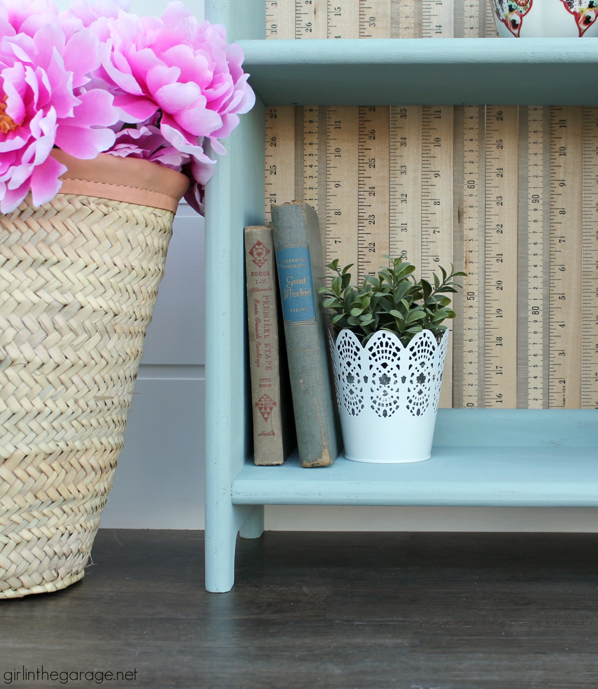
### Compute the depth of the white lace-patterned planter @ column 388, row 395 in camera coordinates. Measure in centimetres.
78.0

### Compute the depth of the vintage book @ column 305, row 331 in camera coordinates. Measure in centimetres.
76.9

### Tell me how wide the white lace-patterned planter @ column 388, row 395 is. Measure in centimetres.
10.5

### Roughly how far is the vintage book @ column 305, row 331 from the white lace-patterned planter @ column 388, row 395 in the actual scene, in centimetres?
8.5

